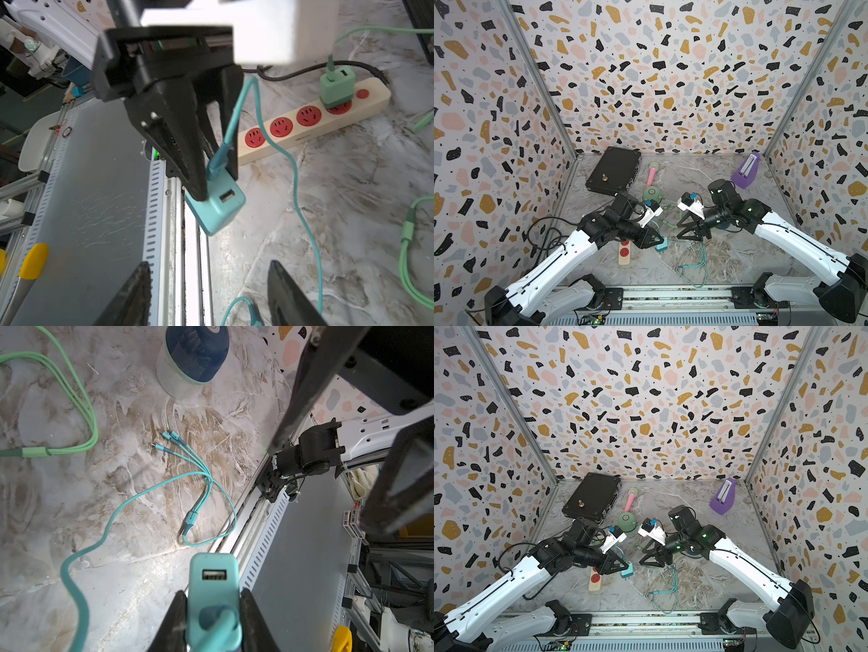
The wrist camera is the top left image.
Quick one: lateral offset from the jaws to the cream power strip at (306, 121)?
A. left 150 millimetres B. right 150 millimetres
B
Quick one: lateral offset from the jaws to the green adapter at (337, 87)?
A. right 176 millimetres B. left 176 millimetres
A
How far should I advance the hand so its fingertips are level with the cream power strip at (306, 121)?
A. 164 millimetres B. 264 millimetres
B
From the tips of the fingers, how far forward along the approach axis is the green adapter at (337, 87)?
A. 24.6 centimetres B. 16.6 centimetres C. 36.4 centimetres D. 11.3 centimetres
A
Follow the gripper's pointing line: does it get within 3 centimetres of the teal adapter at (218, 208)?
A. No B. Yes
B
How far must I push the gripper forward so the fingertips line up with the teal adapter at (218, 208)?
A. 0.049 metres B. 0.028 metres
A
